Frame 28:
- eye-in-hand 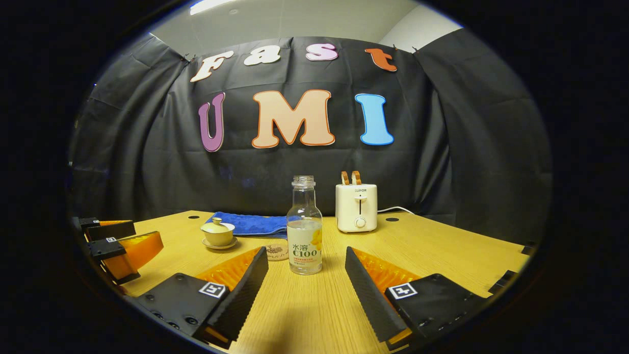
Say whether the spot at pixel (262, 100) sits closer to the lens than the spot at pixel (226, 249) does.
No

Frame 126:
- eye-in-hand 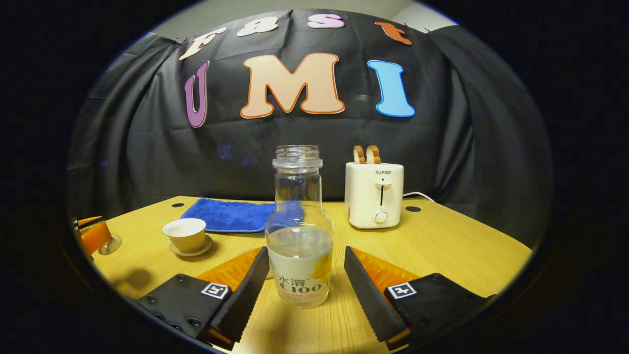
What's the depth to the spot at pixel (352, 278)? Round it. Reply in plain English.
Looks like 0.10 metres.

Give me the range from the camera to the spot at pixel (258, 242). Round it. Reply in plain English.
It's about 0.29 metres away.

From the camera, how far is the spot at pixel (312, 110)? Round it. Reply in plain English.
About 0.46 metres.

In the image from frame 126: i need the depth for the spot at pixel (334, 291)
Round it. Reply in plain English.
0.16 metres or so.

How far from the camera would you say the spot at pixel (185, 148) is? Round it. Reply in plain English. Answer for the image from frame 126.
The spot at pixel (185, 148) sits about 0.46 metres away.

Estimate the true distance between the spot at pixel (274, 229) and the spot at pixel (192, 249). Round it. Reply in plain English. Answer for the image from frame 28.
It's about 0.28 metres.

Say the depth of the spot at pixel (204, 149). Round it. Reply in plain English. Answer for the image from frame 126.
Depth: 0.48 metres.

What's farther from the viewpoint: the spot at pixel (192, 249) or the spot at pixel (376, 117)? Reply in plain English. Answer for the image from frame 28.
I think the spot at pixel (376, 117).

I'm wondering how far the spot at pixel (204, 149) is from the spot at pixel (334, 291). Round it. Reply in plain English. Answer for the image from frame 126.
They're about 0.66 metres apart.

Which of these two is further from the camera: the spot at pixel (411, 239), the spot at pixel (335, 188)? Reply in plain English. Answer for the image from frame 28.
The farther one is the spot at pixel (335, 188).

